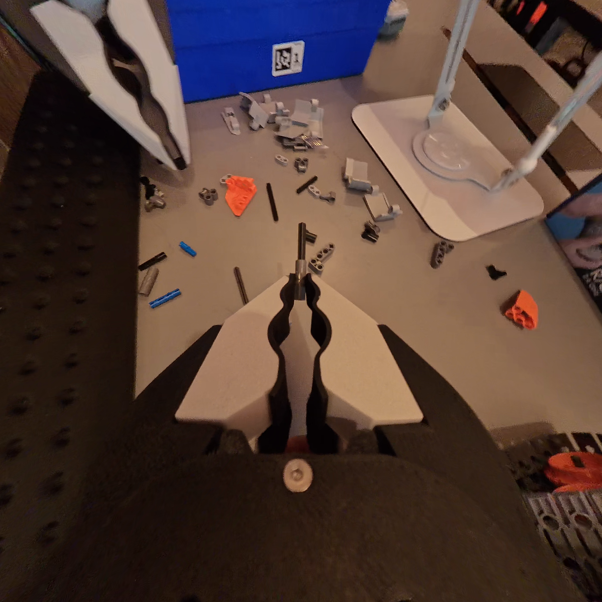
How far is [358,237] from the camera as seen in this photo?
9.89 inches

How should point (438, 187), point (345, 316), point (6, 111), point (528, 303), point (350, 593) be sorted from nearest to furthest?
point (350, 593) → point (345, 316) → point (528, 303) → point (438, 187) → point (6, 111)

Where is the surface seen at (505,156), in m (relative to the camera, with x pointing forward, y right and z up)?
(0.335, 0.271, 0.191)

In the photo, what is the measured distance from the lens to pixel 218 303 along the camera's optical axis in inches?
8.12

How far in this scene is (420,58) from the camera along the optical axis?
1.353 ft

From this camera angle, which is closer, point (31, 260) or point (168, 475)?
point (168, 475)

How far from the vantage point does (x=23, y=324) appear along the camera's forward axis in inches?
6.35

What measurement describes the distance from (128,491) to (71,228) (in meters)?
0.22

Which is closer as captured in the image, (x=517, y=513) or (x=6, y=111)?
(x=517, y=513)

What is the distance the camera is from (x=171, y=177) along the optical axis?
0.826 feet

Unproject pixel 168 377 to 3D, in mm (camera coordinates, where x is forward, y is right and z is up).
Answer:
(73, -39, -22)

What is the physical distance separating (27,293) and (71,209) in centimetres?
7.2

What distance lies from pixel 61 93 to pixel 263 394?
0.37m

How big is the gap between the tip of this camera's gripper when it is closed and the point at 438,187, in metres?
0.24

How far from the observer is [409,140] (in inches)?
12.48

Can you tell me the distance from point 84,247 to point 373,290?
233 mm

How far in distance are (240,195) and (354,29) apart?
0.27 m

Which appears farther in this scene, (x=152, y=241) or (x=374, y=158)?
(x=374, y=158)

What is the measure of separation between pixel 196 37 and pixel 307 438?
37.9cm

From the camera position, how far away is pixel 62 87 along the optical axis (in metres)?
0.25

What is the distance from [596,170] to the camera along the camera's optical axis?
34.9 centimetres

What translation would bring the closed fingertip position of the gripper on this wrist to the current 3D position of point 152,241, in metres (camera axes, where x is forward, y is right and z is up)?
(0.068, -0.131, 0.037)

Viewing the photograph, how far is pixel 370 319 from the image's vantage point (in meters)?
0.10

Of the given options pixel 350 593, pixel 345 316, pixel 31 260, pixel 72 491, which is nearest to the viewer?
pixel 350 593

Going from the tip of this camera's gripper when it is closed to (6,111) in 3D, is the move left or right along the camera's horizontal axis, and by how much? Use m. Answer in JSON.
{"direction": "left", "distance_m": 0.566}

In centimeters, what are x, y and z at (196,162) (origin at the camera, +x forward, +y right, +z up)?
(26.4, -10.9, 14.4)

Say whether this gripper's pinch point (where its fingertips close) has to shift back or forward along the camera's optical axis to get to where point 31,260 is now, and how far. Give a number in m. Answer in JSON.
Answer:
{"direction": "forward", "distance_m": 0.026}
